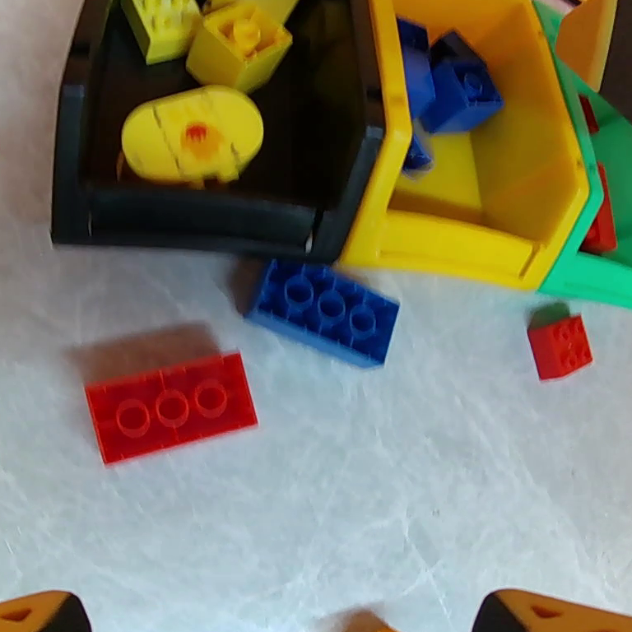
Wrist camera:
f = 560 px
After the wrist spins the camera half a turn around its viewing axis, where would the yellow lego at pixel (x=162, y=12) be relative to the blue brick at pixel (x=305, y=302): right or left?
right

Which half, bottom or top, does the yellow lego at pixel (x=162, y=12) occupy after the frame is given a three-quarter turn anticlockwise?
top

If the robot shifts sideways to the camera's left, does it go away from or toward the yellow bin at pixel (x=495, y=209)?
away from

